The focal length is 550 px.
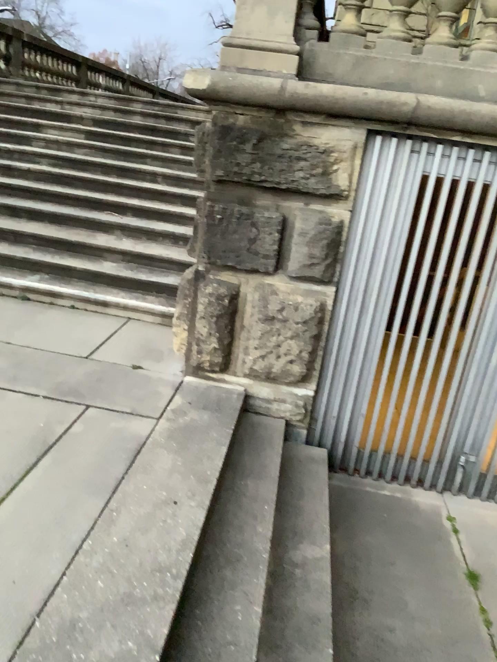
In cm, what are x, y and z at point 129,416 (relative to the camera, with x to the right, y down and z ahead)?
(-63, 50, 293)

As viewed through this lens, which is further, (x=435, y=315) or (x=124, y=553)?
(x=435, y=315)

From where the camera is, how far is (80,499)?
7.36 feet

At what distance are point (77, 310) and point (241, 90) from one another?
7.39 ft

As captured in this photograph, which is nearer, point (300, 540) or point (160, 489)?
point (160, 489)

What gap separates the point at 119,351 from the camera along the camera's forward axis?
3.72 metres

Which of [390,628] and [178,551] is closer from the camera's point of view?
[178,551]

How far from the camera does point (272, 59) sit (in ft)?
9.65

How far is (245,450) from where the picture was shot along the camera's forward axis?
3.05 m

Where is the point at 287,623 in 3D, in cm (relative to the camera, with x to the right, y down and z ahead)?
(16, 119, 219)

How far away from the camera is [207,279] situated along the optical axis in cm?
330

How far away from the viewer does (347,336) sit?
3.40m

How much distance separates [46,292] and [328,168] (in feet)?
8.81

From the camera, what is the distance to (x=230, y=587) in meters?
2.09

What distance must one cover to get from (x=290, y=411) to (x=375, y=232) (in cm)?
123

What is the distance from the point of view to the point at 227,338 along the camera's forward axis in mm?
3346

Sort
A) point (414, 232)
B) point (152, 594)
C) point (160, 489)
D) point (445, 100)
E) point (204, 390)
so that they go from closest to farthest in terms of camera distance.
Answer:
point (152, 594)
point (160, 489)
point (445, 100)
point (414, 232)
point (204, 390)

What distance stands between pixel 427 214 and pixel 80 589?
253 centimetres

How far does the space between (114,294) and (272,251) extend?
1882 millimetres

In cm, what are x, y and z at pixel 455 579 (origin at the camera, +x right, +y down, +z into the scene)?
(108, 133, 285)

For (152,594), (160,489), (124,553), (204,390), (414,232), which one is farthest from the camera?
(204,390)

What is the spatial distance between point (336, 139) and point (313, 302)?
91 centimetres

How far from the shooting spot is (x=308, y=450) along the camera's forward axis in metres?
3.45
